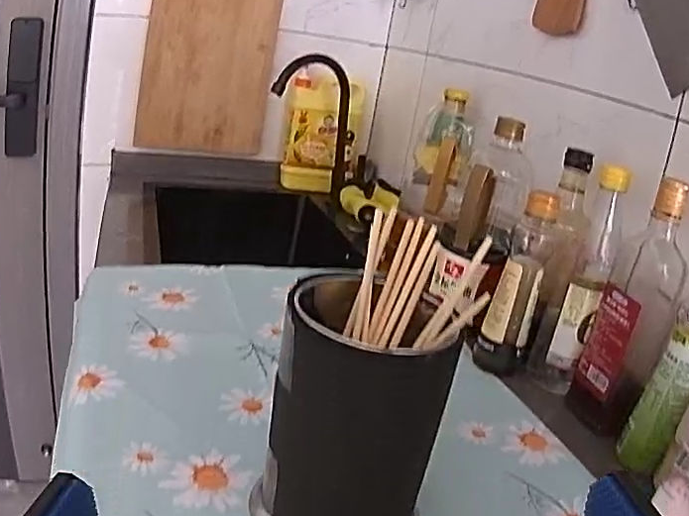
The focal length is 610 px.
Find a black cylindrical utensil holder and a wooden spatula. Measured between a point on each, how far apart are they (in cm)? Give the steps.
Black cylindrical utensil holder: pixel (355, 416), depth ~ 32.9 cm
Wooden spatula: pixel (559, 9), depth ~ 67.3 cm
Gap across the image ~ 50.9 cm
Depth gap = 67.3 - 32.9 = 34.4 cm
Straight-line distance = sqrt(gap across the image**2 + depth gap**2) = sqrt(50.9**2 + 34.4**2) = 61.4 cm
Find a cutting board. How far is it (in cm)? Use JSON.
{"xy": [212, 23], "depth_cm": 105.8}
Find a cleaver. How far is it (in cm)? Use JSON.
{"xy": [669, 14], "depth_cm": 50.8}
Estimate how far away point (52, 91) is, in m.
1.044
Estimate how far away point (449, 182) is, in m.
0.769
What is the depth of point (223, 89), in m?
1.125
